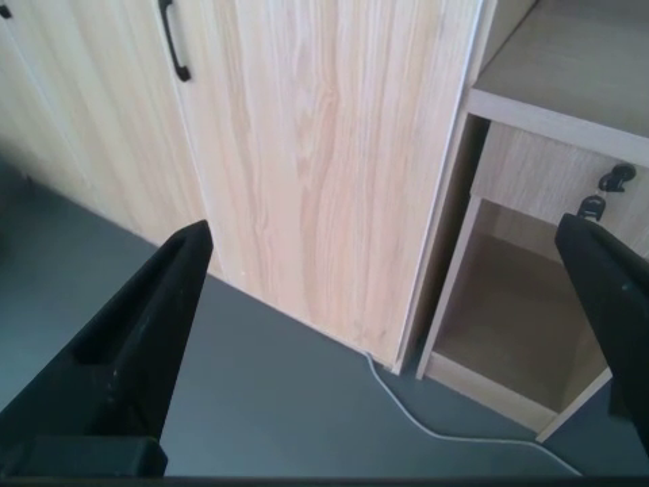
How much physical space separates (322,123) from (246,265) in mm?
431

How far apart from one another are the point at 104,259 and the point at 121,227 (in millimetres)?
111

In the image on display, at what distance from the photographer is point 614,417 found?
89.6 centimetres

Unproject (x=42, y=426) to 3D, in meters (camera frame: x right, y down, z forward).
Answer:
(-0.045, 0.029, 0.071)

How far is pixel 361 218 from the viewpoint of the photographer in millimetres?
673

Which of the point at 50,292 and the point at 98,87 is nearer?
the point at 98,87

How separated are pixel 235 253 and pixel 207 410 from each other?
0.339 metres

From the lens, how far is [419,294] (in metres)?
0.732

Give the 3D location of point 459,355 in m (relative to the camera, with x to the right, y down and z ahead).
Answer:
(0.273, 0.227, 0.875)

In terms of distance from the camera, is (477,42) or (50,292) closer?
(477,42)

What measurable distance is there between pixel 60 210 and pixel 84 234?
0.138 meters

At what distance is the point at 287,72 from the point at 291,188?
0.626 ft

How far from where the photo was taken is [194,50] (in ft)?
2.042

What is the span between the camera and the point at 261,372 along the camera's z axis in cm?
98.5

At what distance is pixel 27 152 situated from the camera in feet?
3.773

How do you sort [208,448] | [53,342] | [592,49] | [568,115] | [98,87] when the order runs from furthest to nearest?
[53,342] > [208,448] > [98,87] > [592,49] > [568,115]

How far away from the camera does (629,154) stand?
0.418m

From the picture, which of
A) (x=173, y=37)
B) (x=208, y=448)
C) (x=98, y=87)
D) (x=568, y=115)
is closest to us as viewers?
(x=568, y=115)

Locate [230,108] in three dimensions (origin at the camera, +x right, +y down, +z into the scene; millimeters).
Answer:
(-137, -197, 658)

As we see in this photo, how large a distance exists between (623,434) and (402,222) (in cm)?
70.2

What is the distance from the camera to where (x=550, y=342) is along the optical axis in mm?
882

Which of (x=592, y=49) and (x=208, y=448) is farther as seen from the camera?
(x=208, y=448)

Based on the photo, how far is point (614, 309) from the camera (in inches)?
3.87
